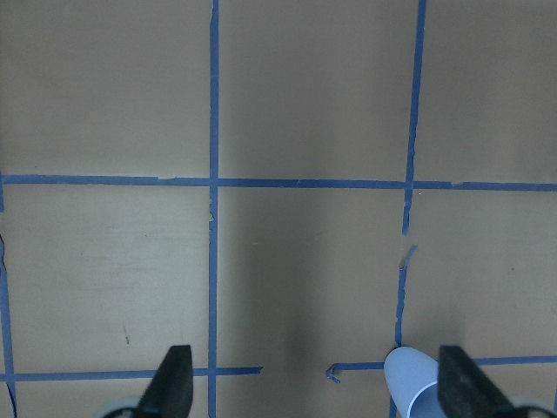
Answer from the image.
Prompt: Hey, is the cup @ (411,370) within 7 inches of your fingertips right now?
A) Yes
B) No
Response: B

